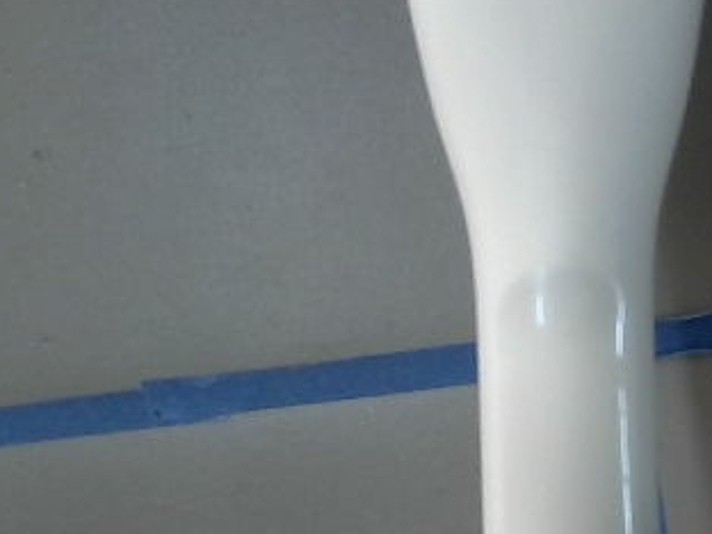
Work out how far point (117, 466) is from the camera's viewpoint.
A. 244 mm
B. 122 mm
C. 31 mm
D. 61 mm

A. 244 mm

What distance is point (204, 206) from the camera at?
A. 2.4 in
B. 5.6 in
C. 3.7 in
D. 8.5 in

D. 8.5 in

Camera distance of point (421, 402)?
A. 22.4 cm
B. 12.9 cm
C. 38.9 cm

A. 22.4 cm

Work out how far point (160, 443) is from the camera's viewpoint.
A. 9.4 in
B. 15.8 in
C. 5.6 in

A. 9.4 in

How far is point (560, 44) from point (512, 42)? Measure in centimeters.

0.6 cm

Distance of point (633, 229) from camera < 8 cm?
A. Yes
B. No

B. No

